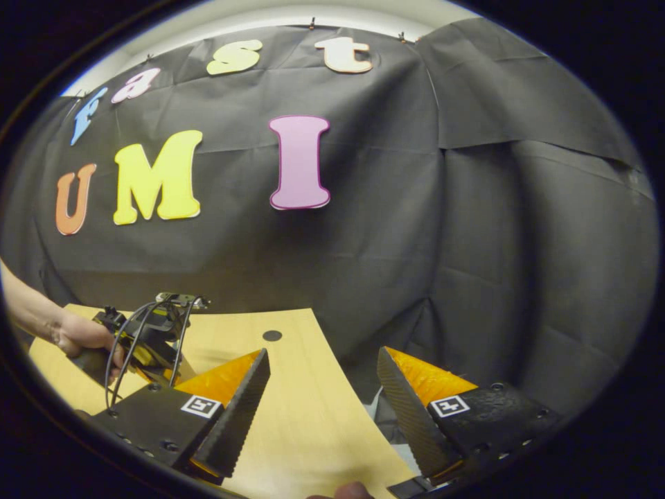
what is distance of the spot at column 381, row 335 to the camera 750 millimetres
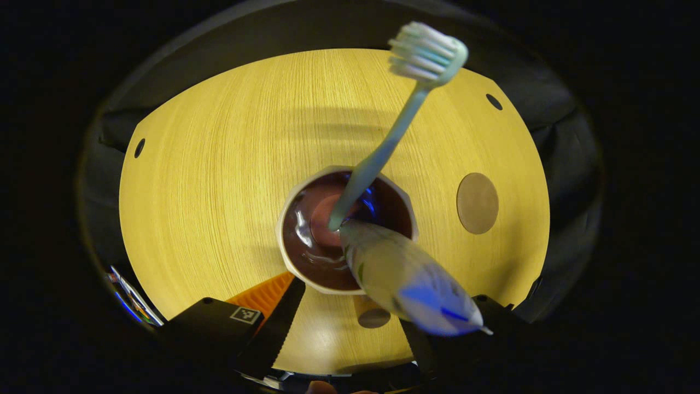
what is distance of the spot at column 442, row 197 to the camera 201 millimetres
